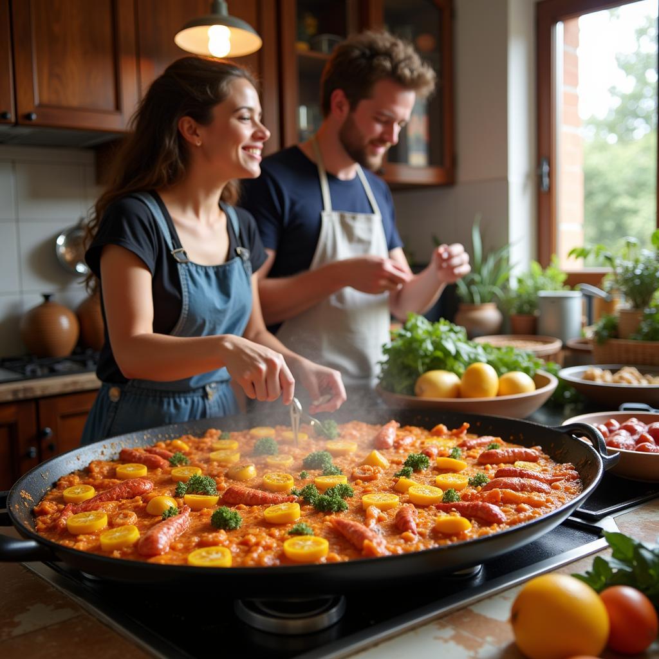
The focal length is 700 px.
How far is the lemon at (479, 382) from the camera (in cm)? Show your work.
Opposite edges: (460, 381), (499, 381)
Actual size: about 10.3 cm
Size in the image = 499 - 460 = 39 px
Distance = focal length * actual size / size in the image = 700 * 10.3 / 39 = 184.9 cm
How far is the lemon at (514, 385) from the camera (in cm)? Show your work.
Opposite edges: (498, 387), (534, 383)
Actual size: about 10.1 cm
Size in the image = sqrt((534 - 498)^2 + (387 - 383)^2) = 36 px
Distance = focal length * actual size / size in the image = 700 * 10.1 / 36 = 196.4 cm
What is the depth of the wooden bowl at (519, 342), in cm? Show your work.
Opposite edges: (474, 338), (561, 353)
Actual size: about 37.0 cm
Size in the image = sqrt((561 - 474)^2 + (353 - 338)^2) = 88 px
Distance = focal length * actual size / size in the image = 700 * 37.0 / 88 = 294.3 cm
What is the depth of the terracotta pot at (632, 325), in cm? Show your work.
Opposite edges: (629, 308), (629, 338)
Actual size: about 10.4 cm
Size in the image = 338 - 308 = 30 px
Distance = focal length * actual size / size in the image = 700 * 10.4 / 30 = 242.7 cm
